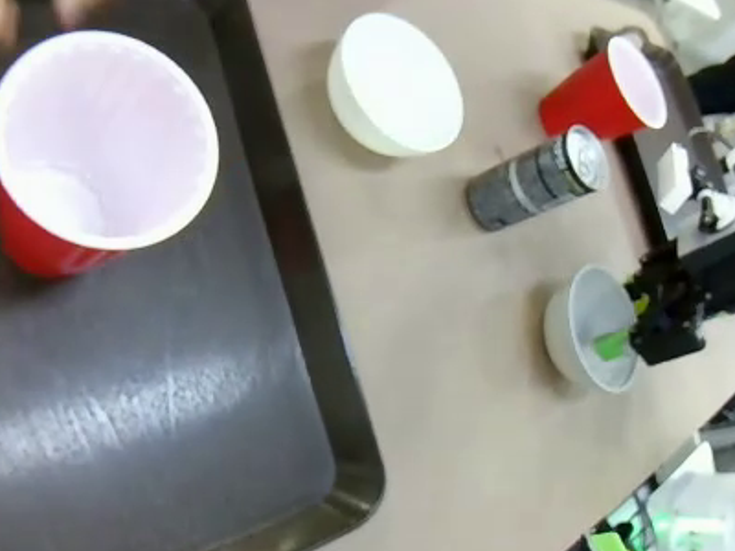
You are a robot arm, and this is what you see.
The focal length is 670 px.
Hooking the tray @ (85,436) and towing it leftward across the picture would take it which way, away from the centre or toward the centre?
Answer:
away from the centre
Sliding the tray @ (85,436) straight sideways out of the frame, which way is the longer trip, right or left?
Answer:
right
If the camera turned toward the red plastic cup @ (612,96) and badly overshot, from which edge of the view would the red plastic cup leave, left or right?
Answer:
left
